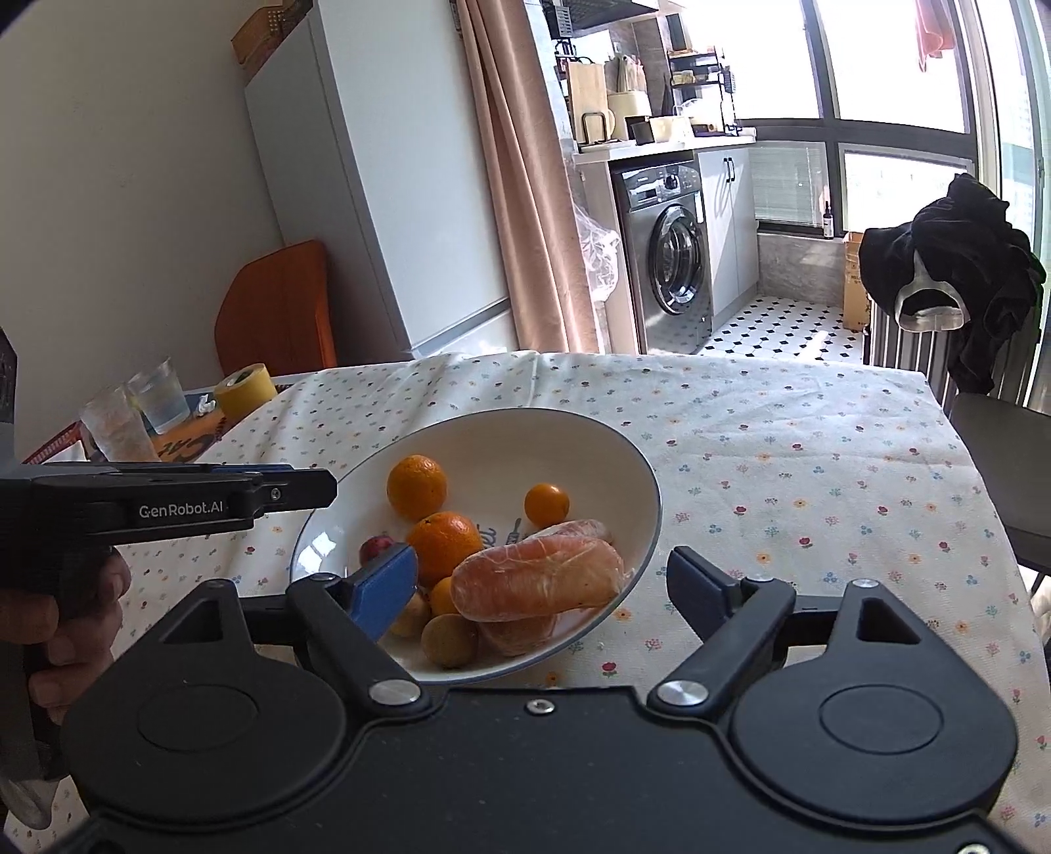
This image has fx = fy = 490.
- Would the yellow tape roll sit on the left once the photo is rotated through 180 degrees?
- no
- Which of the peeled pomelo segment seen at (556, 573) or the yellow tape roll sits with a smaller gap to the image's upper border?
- the yellow tape roll
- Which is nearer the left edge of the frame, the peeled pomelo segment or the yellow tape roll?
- the yellow tape roll
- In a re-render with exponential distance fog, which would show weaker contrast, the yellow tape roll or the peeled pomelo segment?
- the yellow tape roll
